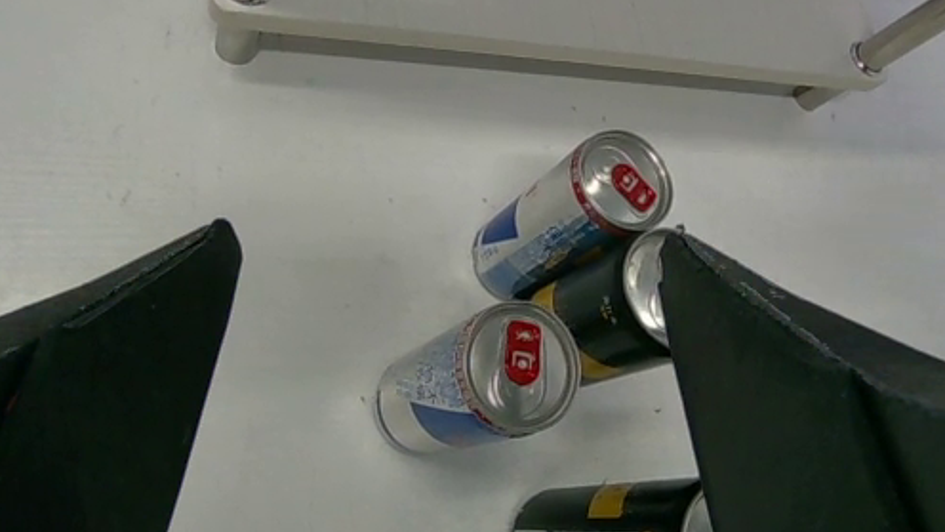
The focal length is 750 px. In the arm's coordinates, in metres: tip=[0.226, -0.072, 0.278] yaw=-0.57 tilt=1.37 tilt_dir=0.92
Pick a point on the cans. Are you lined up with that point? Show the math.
Cans: pixel (517, 370)
Spot straight below the gripper: (257, 417)
Gap right in the picture ~ 0.082 m
Gap up in the picture ~ 0.007 m
Picture right, in the arm's axes = (cos(yaw), sin(yaw)) = (cos(-0.57), sin(-0.57)) = (0.842, -0.540)
Picture up, in the arm's axes = (-sin(yaw), cos(yaw)) = (0.540, 0.842)
Move = gap right * picture right + gap up * picture up = 0.082 * (0.842, -0.540) + 0.007 * (0.540, 0.842) = (0.073, -0.038) m
New position = tip + move = (0.226, -0.072) + (0.073, -0.038) = (0.299, -0.110) m
Distance to move = sqrt(0.073**2 + (-0.038)**2) = 0.082 m
Lined up (within 0.02 m)? 0.082 >= 0.02, so no
